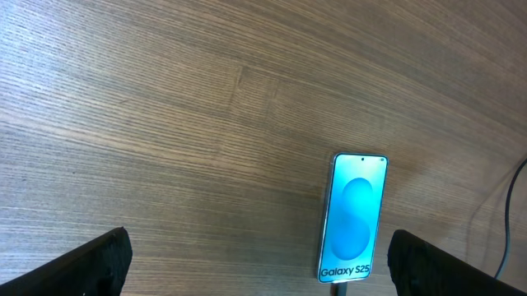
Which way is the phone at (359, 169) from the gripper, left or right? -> Right
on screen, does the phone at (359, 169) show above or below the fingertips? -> Above
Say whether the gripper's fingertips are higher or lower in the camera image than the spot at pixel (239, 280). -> Higher
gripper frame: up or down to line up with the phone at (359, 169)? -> Down
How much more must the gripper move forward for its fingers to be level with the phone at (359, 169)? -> 17.5 cm
